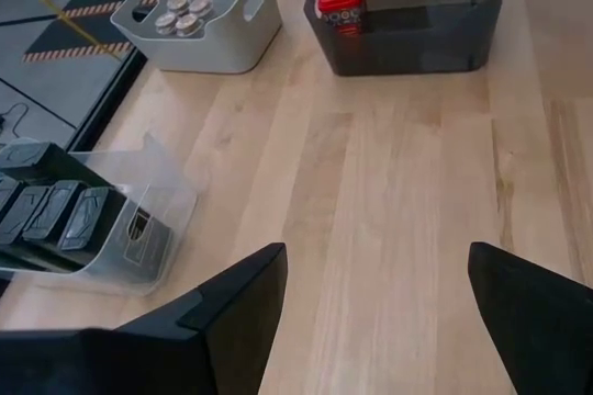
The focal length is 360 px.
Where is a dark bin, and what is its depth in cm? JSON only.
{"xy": [431, 38], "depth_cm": 36.2}
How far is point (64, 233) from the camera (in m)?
0.272
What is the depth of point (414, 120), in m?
0.363
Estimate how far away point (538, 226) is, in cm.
27.9
